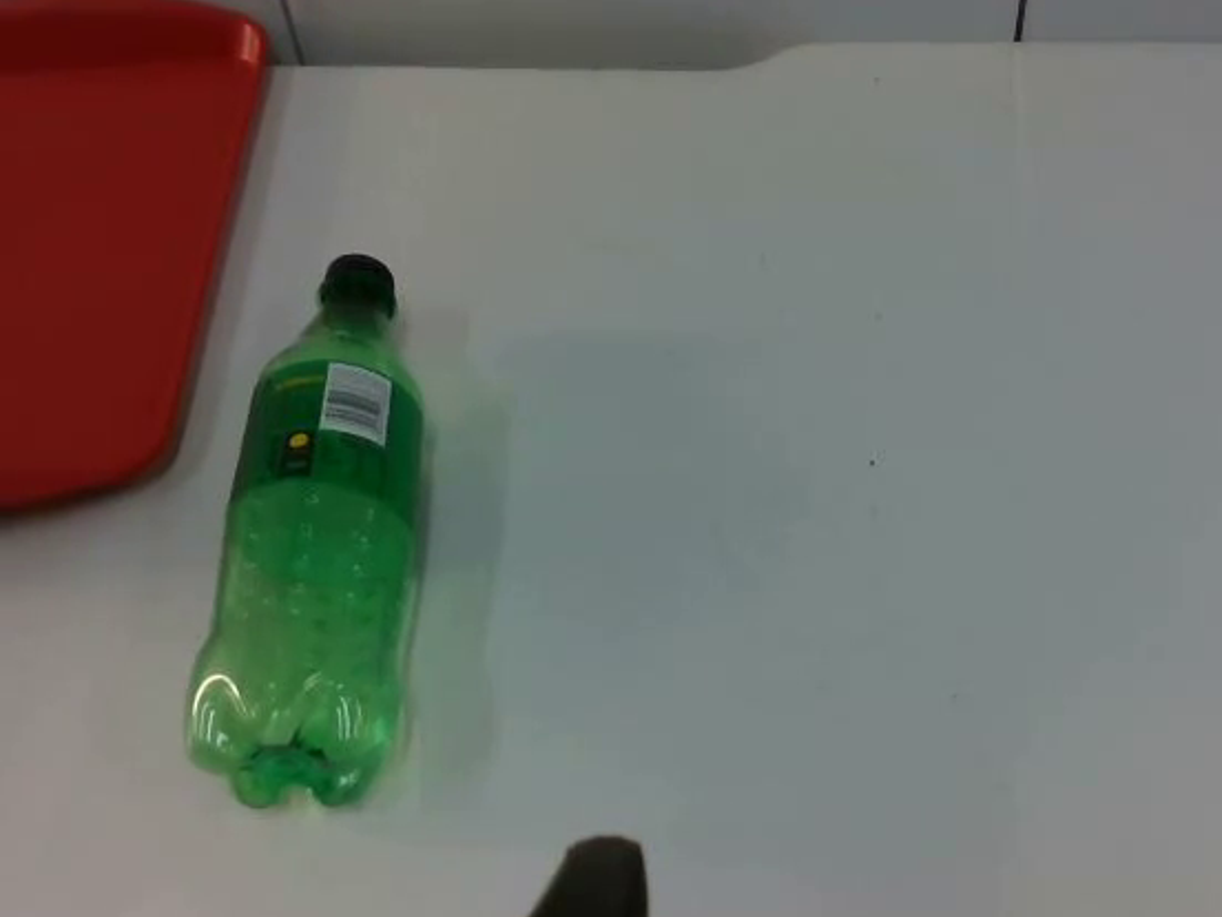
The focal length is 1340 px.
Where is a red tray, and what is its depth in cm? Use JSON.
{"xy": [129, 89], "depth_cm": 72.5}
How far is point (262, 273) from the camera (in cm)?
62.5
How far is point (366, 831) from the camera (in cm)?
43.8
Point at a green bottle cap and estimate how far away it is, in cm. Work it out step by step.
Position in the image: (357, 277)
Edges: (326, 276), (394, 288)
Apparent size = √((394 - 326)² + (288 - 276)²) = 69 px
Physical size ≈ 2.7 cm
Depth = focal length × physical size / apparent size = 1340 × 2.7 / 69 = 52.4 cm
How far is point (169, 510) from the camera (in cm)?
53.3
